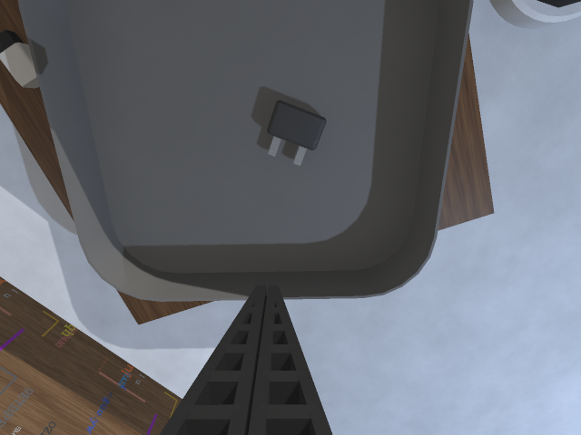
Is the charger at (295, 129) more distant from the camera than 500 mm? no
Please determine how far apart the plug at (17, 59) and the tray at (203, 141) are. 139 mm
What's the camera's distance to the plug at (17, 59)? 226 mm
